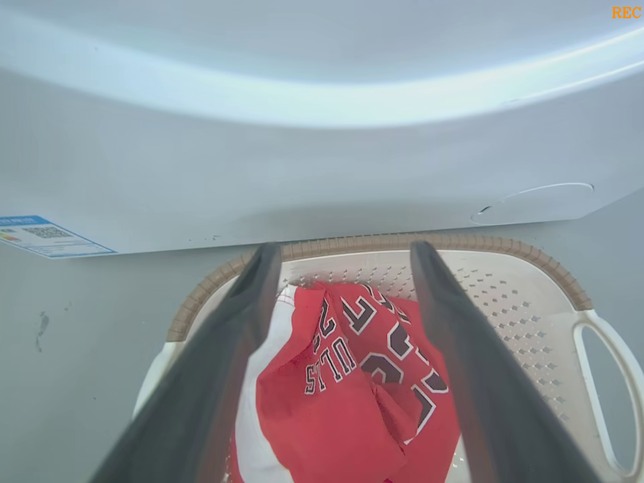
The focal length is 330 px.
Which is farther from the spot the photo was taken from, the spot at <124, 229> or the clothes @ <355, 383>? spot at <124, 229>
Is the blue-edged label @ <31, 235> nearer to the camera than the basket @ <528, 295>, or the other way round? basket
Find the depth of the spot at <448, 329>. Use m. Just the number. 0.071
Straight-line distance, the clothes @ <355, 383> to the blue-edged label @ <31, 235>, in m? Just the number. 0.325
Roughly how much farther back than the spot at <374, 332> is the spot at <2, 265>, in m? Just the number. 0.109
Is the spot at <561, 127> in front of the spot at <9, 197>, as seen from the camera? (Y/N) Y
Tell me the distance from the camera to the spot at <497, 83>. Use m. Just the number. 0.175
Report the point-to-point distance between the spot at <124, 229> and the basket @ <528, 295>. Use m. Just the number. 0.366
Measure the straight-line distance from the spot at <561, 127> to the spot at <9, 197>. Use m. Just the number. 0.384
